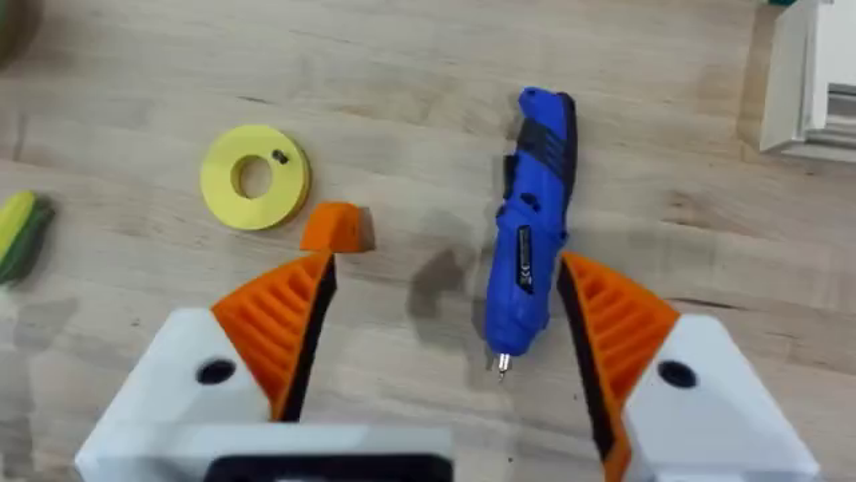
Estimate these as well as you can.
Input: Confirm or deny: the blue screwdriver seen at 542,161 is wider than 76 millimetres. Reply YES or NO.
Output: NO.
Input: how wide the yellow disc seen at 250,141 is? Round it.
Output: About 9 centimetres across.
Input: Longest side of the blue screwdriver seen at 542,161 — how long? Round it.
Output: I'd guess 20 centimetres.
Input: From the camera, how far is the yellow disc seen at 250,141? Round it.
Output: Estimated at 41 centimetres.
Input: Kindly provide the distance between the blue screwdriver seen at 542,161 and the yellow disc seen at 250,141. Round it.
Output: It comes to 24 centimetres.
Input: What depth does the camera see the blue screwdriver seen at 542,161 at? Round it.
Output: I'd say 37 centimetres.
